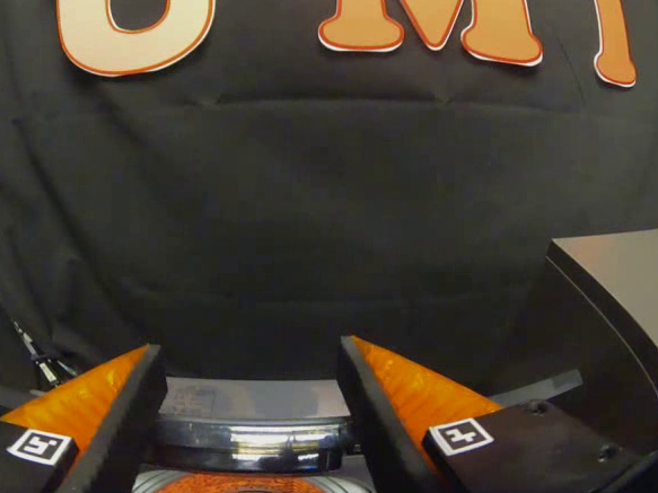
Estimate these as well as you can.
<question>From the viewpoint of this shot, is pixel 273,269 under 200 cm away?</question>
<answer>Yes</answer>
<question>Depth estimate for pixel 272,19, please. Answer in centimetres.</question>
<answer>40.9 cm</answer>
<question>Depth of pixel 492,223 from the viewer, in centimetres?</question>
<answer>62.5 cm</answer>
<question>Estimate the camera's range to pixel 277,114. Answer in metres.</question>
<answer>0.494 m</answer>
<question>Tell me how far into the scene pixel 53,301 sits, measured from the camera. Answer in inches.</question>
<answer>24.6 in</answer>
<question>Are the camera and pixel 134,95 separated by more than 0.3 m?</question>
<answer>Yes</answer>
